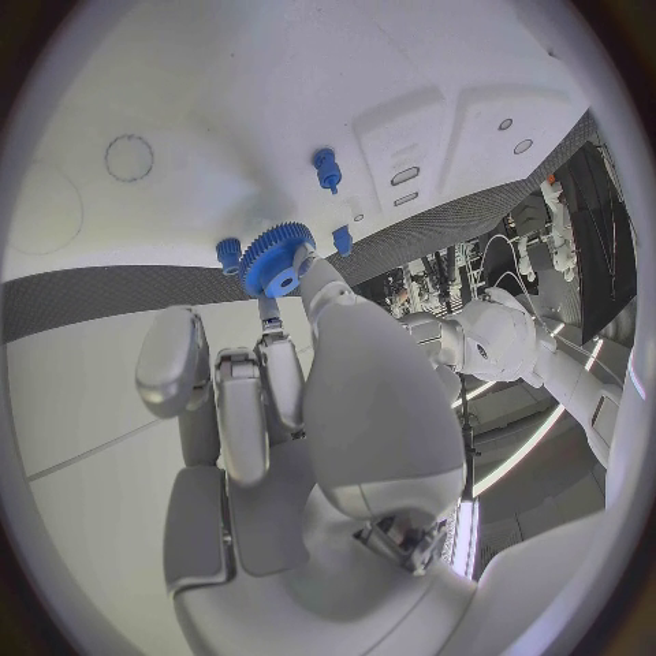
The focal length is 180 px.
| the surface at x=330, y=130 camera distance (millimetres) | 79 |
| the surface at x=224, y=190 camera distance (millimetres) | 92 |
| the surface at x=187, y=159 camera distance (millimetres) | 61 |
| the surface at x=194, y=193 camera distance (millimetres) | 82 |
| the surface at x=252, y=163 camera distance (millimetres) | 83 |
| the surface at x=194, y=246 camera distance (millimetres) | 130 |
